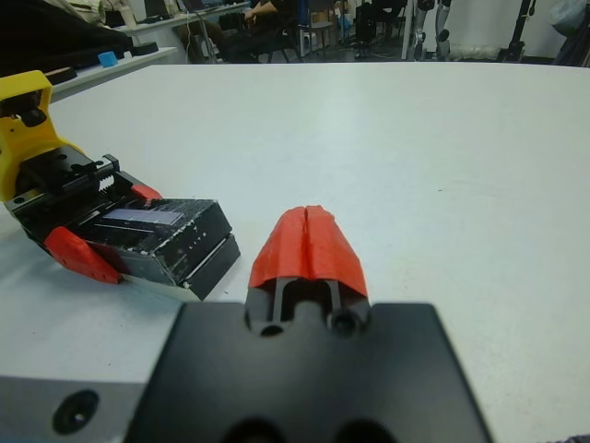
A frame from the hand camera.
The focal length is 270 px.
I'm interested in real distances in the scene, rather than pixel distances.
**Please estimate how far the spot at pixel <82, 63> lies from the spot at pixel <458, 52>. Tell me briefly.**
About 313.8 centimetres.

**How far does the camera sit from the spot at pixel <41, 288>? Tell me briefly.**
The depth is 19.5 centimetres.

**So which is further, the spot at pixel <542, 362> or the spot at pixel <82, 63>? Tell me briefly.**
The spot at pixel <82, 63> is deeper.

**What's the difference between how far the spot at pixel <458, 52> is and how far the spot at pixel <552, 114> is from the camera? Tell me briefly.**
by 235.1 centimetres

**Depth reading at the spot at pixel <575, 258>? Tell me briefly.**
Approximately 16.3 centimetres.

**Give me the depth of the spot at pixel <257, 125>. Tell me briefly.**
Its depth is about 39.7 centimetres.

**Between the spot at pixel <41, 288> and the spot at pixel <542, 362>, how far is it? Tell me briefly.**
I get 30.7 centimetres.

